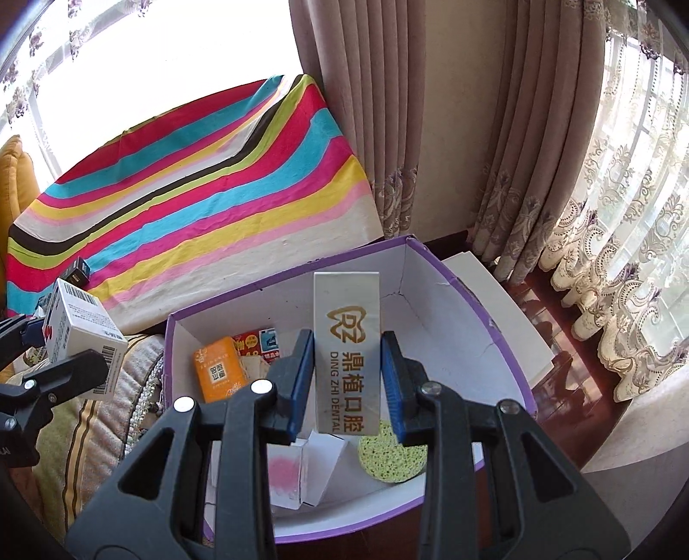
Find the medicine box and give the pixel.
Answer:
(84,340)

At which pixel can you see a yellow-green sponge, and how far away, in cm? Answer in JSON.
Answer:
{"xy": [390, 458], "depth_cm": 22.6}

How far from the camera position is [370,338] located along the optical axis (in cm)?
11.2

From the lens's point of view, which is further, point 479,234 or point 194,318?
point 479,234

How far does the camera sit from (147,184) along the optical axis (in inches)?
19.55

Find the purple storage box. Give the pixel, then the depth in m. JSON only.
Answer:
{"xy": [469, 297], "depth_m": 0.243}

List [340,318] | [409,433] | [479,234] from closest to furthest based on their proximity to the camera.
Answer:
[409,433] < [340,318] < [479,234]

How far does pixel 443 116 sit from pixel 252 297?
0.69m

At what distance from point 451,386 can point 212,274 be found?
31.8cm

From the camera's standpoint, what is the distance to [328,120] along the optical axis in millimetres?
367

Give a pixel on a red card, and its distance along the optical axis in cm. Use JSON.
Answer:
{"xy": [256, 343], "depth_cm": 30.9}

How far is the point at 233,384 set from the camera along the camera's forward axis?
227mm

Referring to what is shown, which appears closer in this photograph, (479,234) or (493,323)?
(493,323)

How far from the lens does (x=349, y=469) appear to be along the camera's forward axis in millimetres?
230

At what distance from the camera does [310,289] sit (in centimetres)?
30.3

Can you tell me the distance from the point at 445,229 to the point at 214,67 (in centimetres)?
99.4

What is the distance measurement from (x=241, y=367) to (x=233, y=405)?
0.21 metres

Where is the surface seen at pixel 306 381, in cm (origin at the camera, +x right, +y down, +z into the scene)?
(-1.5, 4.1, 8.9)

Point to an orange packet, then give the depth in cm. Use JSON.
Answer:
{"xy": [218, 372], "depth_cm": 23.4}

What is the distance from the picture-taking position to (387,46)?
40.7 centimetres

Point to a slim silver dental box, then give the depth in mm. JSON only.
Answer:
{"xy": [346, 344], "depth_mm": 111}

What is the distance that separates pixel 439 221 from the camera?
96.5 cm

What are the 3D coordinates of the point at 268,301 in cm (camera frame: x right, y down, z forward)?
(-9.2, 3.8, 29.2)
